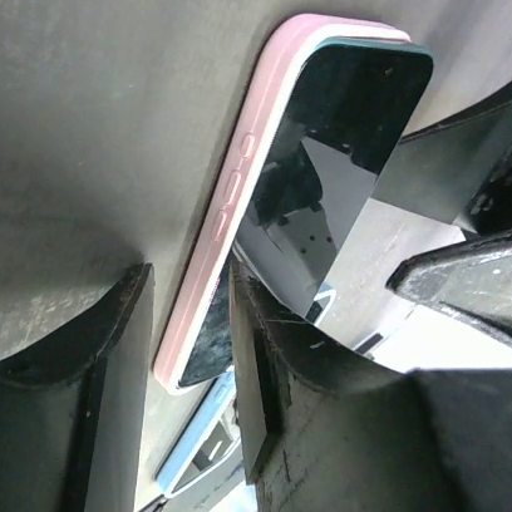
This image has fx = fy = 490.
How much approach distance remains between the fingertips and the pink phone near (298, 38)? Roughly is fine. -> 3 centimeters or so.
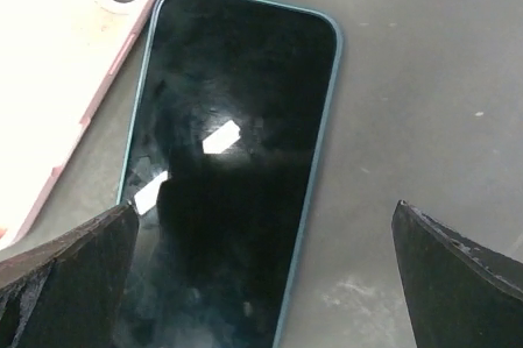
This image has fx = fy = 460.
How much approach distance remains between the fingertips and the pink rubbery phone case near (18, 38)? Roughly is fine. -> 7 centimeters or so.
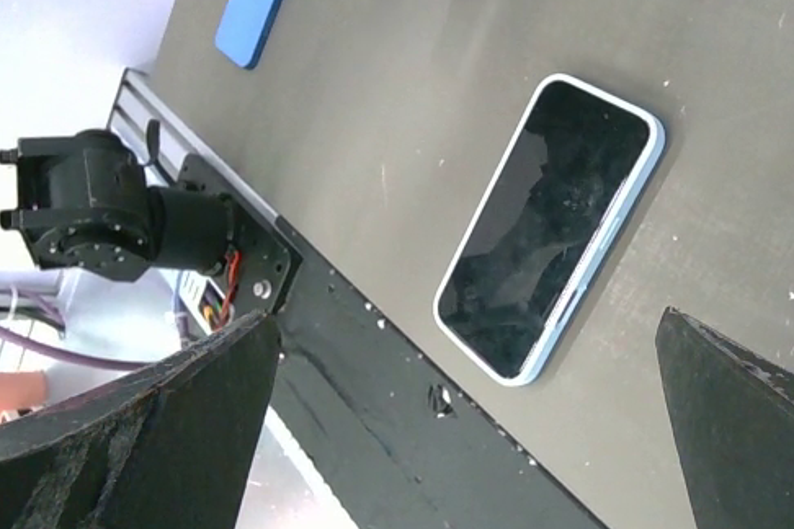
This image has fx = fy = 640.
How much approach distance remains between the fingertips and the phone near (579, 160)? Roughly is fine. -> 15 centimeters or so.
